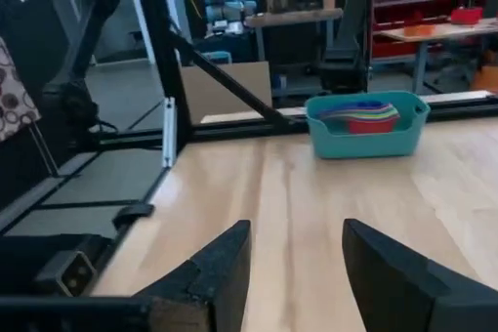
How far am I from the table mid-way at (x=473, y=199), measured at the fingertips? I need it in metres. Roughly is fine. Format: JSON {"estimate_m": 0.40}
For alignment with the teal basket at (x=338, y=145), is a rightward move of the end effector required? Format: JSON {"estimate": true}
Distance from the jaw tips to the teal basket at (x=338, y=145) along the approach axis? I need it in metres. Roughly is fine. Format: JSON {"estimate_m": 0.42}
